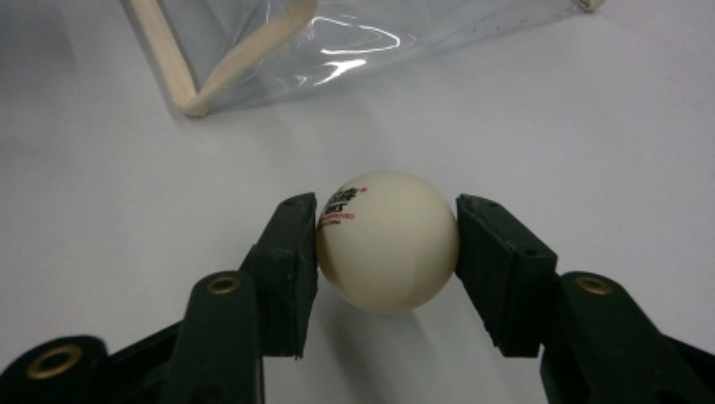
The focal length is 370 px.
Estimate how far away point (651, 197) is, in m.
0.163
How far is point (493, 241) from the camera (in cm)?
7.7
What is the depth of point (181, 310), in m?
0.119
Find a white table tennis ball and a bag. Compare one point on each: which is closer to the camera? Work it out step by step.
White table tennis ball: at (388, 234), depth ~ 8.1 cm
Bag: at (247, 54), depth ~ 13.6 cm
Comparison: 8.1 < 13.6
Closer: white table tennis ball
